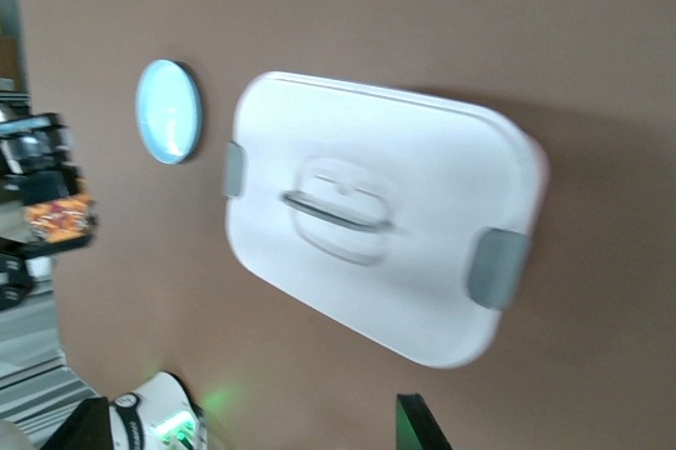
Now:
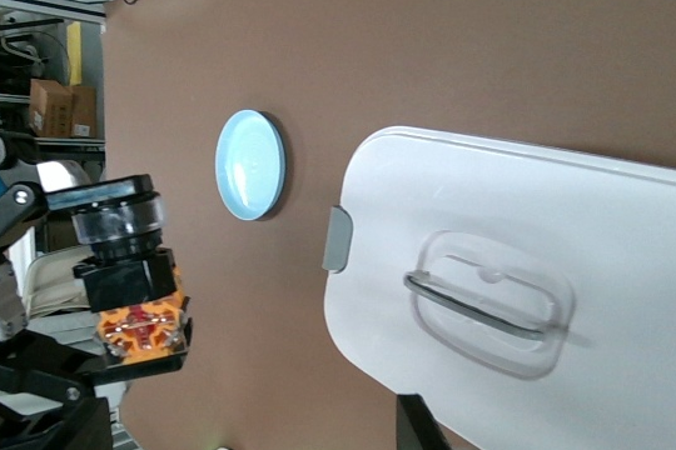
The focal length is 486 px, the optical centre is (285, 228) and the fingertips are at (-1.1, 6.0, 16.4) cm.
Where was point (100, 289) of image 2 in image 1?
[26, 190]
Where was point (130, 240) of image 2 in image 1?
[46, 157]
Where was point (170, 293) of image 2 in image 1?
[77, 193]
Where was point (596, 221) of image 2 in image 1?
[408, 141]
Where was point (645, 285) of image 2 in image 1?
[438, 186]
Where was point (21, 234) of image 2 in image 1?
out of view
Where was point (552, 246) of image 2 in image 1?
[382, 162]
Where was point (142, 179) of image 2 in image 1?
[55, 116]
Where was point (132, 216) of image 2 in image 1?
[47, 140]
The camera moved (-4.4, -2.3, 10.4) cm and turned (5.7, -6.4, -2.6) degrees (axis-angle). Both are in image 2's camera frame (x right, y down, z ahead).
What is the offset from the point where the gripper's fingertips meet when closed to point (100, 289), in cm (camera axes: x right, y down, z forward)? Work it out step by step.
In image 1: (26, 190)
Lens distortion: small
Without the rotation = (26, 190) rotated by (-5.7, 6.4, 2.6) degrees = (94, 229)
Shift in y = 229 − 289 = -60 px
Pixels from centre = 229 − 228 = 1 px
Depth = (focal length × move down − pixels from centre × move ahead) / shift = (486 × (-2.3) − 1 × 10.4) / (-60) = (-1117.8 − 10.4) / (-60) = -1128.2 / (-60) = 18.8 cm
Right of the camera = (x − centre x) × depth / focal length = (100 − 285) × 18.8 / 486 = -7.2 cm
Down from the camera = (y − centre y) × depth / focal length = (289 − 228) × 18.8 / 486 = 2.4 cm
From the fingertips = (right, down, depth) − fingertips = (-7.2, 2.4, 18.8) − (-1.1, 6.0, 16.4) = (-6.1, -3.6, 2.4) cm
Is that point where the fingertips would close? no
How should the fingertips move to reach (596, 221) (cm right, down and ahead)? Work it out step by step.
In image 1: (408, 141)
Lens distortion: small
Without the rotation = (408, 141) rotated by (-5.7, 6.4, 2.6) degrees = (469, 195)
Shift in x = 469 − 596 = -127 px
Pixels from centre = 469 − 285 = 184 px
Depth = (focal length × move right − pixels from centre × move ahead) / shift = (486 × (-4.4) − 184 × 10.4) / (-127) = (-2138.4 − 1913.6) / (-127) = -4052 / (-127) = 31.9 cm
Right of the camera ≈ 20.6 cm
Down from the camera ≈ -0.4 cm
From the fingertips = (right, down, depth) − fingertips = (20.6, -0.4, 31.9) − (-1.1, 6.0, 16.4) = (21.7, -6.4, 15.5) cm
Is that point where the fingertips would close? no
